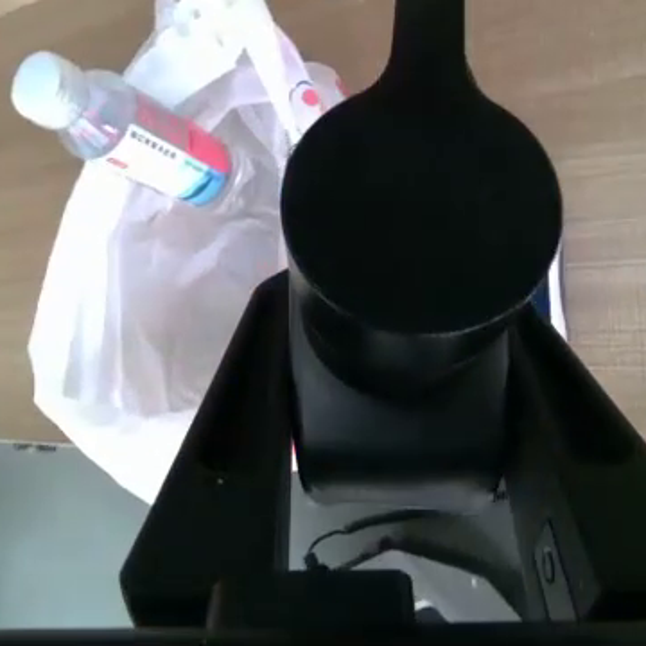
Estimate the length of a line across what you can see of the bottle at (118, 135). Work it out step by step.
True span ≈ 5.1 cm
Edge pixels: (106, 161), (139, 93)
Span in the image = √((139 - 106)² + (161 - 93)²) = 76 px
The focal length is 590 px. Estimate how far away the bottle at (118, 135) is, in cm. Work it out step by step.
Depth = focal length × true span / span in the image = 590 × 5.1 / 76 = 39.6 cm
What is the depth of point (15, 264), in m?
0.559
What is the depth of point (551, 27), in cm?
40.6
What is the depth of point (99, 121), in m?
0.360
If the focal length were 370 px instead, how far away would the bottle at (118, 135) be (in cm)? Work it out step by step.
Depth = focal length × true span / span in the image = 370 × 5.1 / 76 = 24.8 cm
